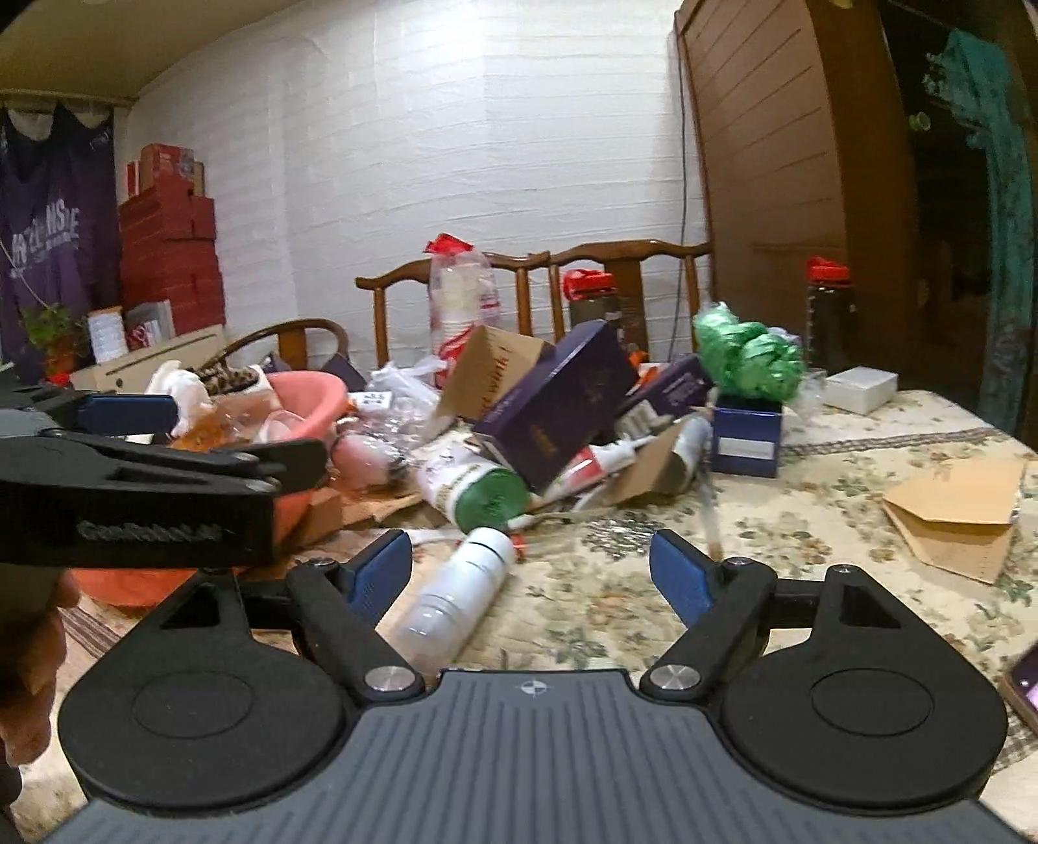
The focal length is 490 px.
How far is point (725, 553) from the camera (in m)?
0.288
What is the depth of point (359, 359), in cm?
158.9
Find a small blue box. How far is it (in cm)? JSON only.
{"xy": [745, 438], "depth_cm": 36.3}
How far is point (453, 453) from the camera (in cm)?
37.7
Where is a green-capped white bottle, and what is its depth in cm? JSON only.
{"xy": [473, 487], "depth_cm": 32.4}
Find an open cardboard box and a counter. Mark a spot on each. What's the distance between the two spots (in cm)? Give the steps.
Open cardboard box: at (487, 370), depth ~ 39.8 cm
Counter: at (810, 468), depth ~ 37.1 cm
Offset across the image ~ 28.9 cm
Depth offset = 39.8 - 37.1 = 2.7 cm
Distance = sqrt(offset across the image**2 + depth offset**2) = sqrt(28.9**2 + 2.7**2) = 29.0 cm
